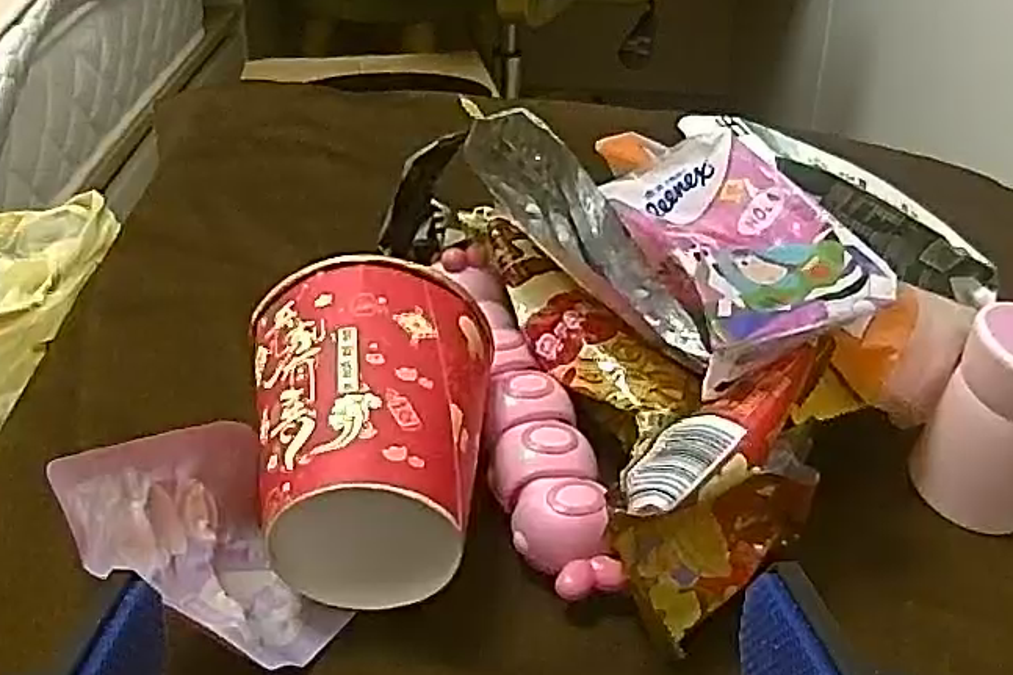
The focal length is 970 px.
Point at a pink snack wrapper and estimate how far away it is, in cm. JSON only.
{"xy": [169, 511], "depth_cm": 23.4}
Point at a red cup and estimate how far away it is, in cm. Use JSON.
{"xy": [370, 354], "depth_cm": 25.3}
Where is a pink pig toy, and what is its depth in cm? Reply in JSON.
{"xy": [544, 475], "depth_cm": 27.6}
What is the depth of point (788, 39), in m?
1.61
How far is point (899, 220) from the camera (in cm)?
36.1
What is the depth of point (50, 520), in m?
0.27
